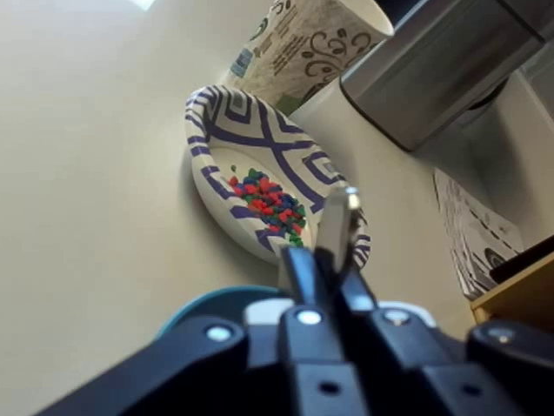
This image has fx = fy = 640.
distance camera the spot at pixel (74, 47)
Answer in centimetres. I'd say 39.4 centimetres.
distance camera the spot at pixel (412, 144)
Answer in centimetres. I'd say 72.9 centimetres.
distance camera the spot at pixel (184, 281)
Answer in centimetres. I'd say 32.8 centimetres.
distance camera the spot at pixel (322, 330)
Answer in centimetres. I'd say 12.8 centimetres.
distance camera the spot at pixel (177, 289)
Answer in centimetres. I'd say 32.0 centimetres.
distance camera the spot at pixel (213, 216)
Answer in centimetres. I'd say 36.8 centimetres.
